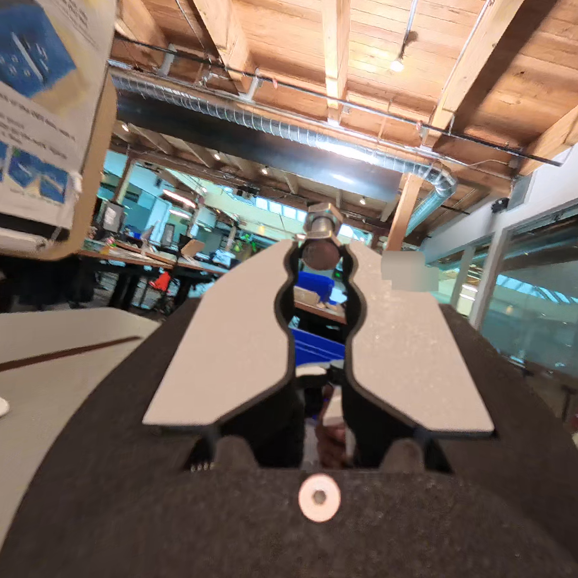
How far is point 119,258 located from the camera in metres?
2.449

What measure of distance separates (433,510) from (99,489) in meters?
0.052

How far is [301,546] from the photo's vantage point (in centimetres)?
4.7

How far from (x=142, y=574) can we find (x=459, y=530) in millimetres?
42

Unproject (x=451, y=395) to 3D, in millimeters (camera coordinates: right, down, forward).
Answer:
(34, 22, 68)

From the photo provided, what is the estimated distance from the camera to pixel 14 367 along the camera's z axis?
0.435m

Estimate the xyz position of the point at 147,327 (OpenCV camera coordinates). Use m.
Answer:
(-0.307, 0.080, 0.788)

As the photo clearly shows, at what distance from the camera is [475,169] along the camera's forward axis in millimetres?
3819

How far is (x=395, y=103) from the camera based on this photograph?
12.424 ft

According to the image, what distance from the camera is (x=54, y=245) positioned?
1.242 feet

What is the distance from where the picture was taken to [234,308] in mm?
93

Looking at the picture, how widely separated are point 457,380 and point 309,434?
1.406ft

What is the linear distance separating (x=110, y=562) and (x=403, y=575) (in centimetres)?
3.8

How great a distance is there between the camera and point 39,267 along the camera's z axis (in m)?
2.593

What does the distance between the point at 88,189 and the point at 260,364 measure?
420mm

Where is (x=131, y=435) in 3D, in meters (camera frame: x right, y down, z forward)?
(-0.028, 0.026, 0.066)

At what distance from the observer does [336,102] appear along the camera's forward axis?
367.3cm
